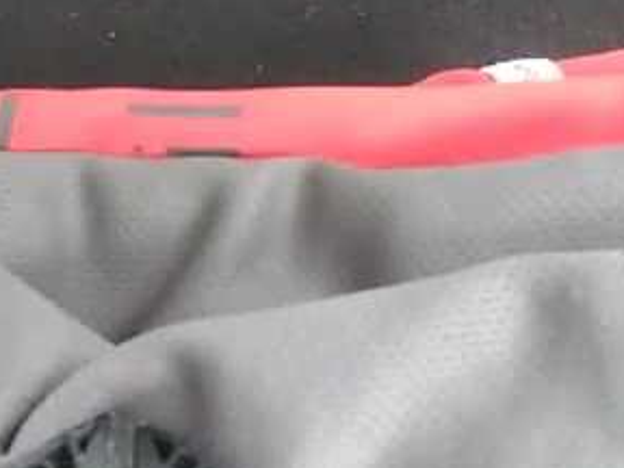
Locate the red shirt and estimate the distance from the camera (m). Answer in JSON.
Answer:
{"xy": [358, 120], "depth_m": 0.174}

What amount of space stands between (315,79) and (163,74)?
0.033m

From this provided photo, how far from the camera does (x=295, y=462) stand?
13.3 centimetres

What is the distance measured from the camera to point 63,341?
0.437 ft

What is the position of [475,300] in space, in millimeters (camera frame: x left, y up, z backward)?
(-23, -9, -143)

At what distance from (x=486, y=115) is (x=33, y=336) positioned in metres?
0.089

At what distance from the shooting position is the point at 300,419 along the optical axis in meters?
0.134

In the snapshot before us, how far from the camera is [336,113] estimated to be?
0.174m

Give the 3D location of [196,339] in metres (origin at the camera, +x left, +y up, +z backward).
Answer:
(0.016, -0.014, -0.133)

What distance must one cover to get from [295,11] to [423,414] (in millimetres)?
105

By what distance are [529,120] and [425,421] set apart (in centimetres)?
6.3

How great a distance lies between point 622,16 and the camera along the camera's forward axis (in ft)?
0.789

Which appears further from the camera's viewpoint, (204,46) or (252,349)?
(204,46)

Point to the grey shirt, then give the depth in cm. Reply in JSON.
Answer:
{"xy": [401, 399], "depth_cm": 13.9}

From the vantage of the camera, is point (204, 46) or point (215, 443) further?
point (204, 46)

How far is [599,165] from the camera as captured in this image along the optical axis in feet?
0.516

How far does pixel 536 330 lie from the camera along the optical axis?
0.473 feet

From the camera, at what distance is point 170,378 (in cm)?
13.2

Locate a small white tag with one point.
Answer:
(514, 70)
